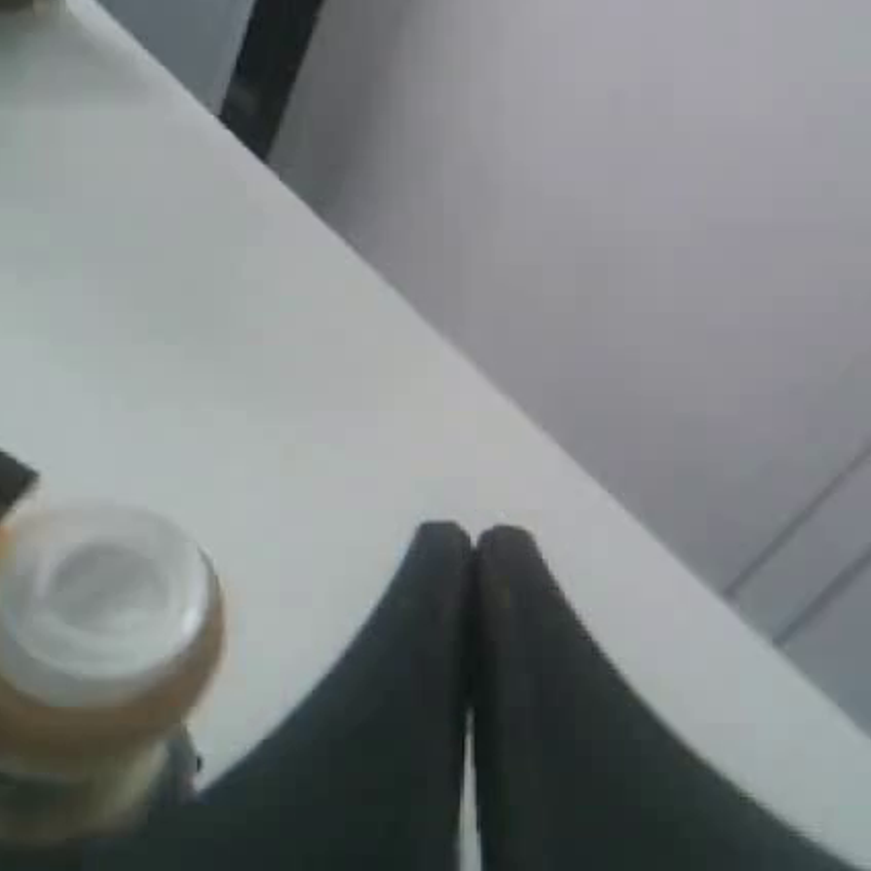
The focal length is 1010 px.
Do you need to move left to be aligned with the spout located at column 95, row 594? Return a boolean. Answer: true
